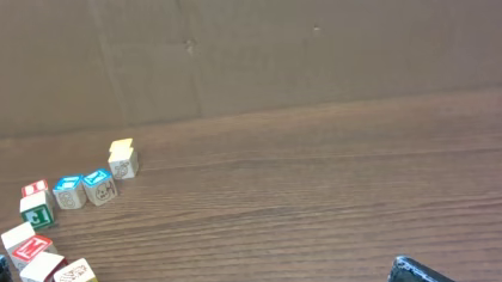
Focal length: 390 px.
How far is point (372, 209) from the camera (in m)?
0.370
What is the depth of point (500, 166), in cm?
38.7
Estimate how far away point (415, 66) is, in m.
0.550
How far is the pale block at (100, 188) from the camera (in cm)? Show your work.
Actual size ~ 3.8 cm
Edges: (93, 173), (107, 201)
Size in pixels = sqrt((107 - 93)**2 + (201 - 173)**2) = 31 px
Distance = focal length * actual size / size in pixels = 390 * 3.8 / 31 = 47.8 cm
